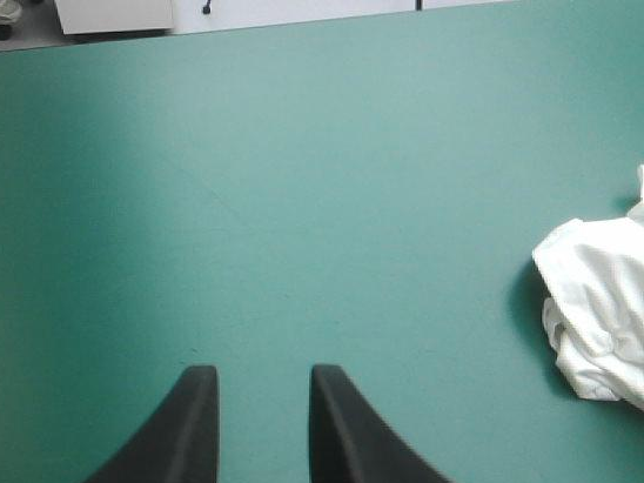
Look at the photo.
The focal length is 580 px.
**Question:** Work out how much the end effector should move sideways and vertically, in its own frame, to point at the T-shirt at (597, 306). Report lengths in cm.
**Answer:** Move the gripper 24.9 centimetres right and 11.9 centimetres down.

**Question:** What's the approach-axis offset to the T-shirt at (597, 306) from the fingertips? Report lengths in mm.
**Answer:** 289 millimetres forward.

